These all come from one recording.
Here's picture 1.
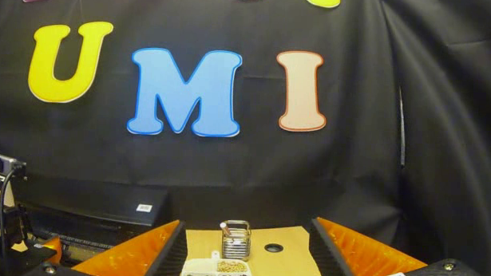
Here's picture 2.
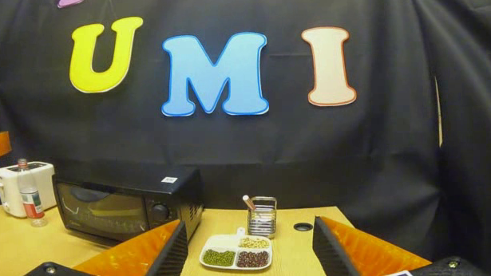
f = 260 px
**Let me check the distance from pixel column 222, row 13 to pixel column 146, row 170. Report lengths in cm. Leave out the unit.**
64.0

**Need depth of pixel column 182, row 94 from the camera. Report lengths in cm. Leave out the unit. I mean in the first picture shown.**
75.3

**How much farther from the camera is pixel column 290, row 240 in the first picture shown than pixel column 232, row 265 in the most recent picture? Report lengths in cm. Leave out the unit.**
26.3

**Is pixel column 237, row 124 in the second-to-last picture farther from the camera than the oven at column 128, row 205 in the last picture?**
yes

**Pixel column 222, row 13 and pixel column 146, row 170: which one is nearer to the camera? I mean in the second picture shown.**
pixel column 146, row 170

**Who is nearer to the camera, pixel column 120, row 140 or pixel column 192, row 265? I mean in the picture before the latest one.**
pixel column 192, row 265

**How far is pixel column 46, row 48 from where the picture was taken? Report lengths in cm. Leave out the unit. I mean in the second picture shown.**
80.7

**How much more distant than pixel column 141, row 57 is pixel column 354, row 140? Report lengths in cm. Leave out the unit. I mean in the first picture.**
12.9

